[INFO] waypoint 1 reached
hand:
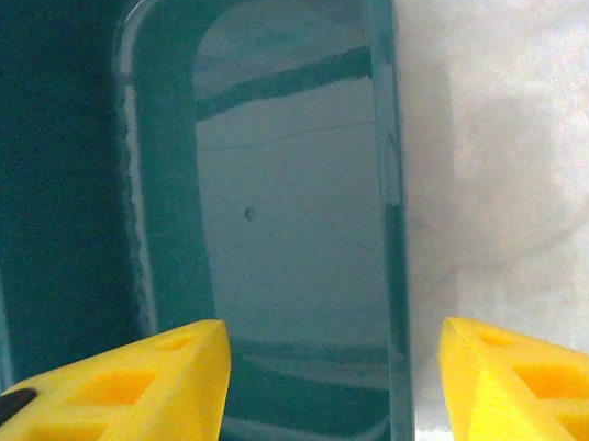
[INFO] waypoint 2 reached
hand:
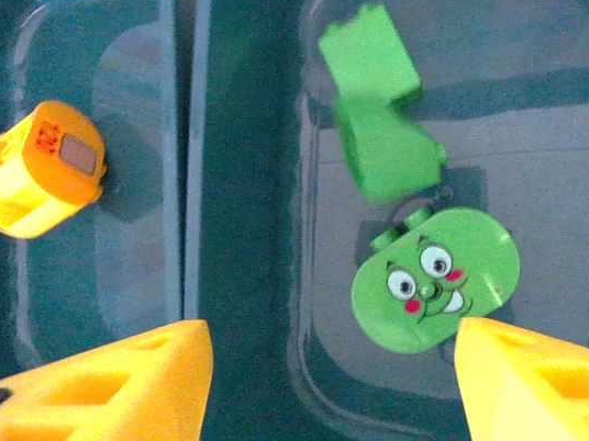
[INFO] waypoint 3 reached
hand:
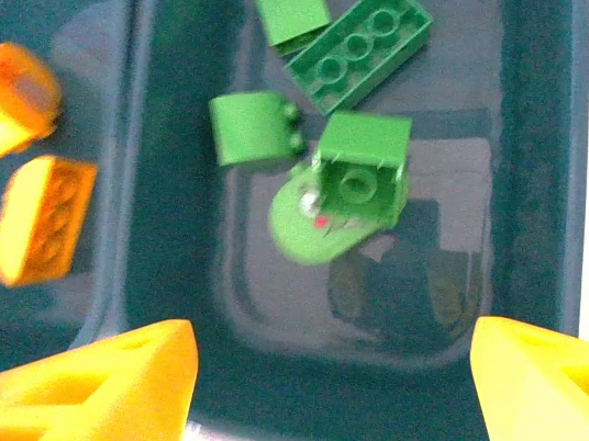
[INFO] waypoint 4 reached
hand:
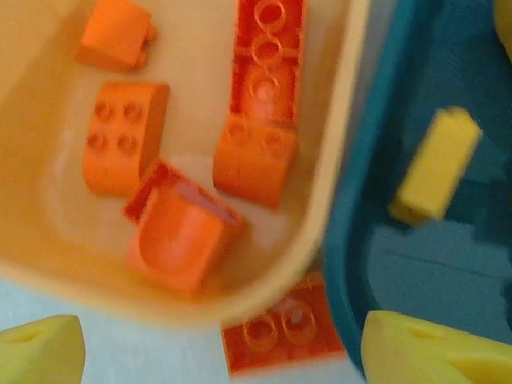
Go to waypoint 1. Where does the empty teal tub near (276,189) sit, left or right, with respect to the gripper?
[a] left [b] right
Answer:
[a]
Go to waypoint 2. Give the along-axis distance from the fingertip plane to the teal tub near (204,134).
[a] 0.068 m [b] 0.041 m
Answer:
[a]
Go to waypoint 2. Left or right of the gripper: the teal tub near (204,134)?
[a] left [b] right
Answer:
[a]
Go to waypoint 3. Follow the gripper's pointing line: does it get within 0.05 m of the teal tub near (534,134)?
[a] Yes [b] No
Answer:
[b]
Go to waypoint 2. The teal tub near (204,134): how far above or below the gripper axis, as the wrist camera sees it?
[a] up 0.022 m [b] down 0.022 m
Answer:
[a]
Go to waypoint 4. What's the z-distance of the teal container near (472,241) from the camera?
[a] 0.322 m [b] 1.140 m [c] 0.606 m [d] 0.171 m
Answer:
[d]
